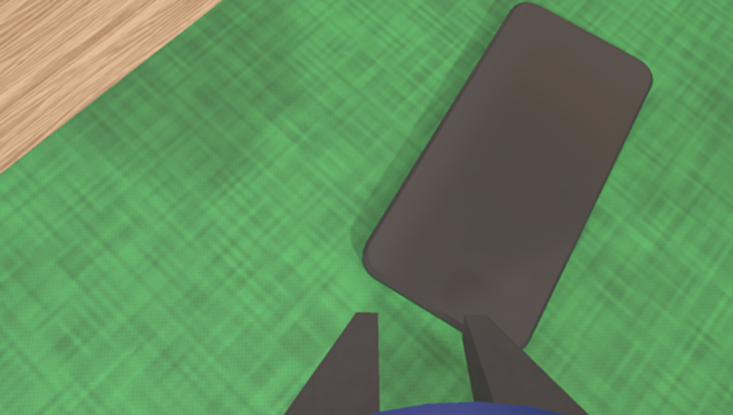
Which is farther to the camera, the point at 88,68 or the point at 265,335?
the point at 88,68

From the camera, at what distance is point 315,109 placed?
225 millimetres

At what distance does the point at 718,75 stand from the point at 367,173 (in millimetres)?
179

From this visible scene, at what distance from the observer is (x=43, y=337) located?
190mm

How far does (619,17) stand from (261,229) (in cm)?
20.2

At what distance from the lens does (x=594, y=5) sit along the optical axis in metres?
0.253

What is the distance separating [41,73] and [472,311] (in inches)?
42.36

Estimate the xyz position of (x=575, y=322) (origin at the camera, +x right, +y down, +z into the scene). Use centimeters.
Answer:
(8.4, 4.6, 20.6)

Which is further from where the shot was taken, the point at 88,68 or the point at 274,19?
the point at 88,68

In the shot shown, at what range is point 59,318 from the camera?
7.56 inches

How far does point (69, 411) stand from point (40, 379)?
0.65 inches

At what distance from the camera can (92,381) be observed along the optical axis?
18.6 centimetres

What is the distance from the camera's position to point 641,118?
23.6cm

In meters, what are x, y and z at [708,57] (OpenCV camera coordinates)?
(0.167, -0.073, 0.249)

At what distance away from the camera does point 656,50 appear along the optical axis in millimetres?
248

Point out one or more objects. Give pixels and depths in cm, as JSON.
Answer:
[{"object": "phone", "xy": [510, 175], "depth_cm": 21.4}]

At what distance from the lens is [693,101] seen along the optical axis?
241 millimetres

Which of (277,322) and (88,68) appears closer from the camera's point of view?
(277,322)
